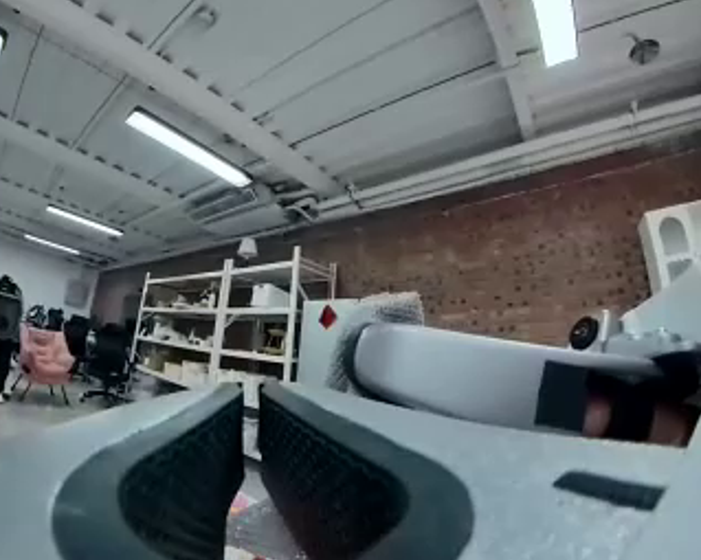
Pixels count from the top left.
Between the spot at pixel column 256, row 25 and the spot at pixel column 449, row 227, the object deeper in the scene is the spot at pixel column 449, row 227.
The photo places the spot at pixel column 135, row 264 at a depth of five hundred twenty-six centimetres.
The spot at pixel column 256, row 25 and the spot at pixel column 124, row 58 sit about ninety-two centimetres from each other.
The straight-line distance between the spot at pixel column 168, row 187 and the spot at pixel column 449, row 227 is three hundred thirty-five centimetres.
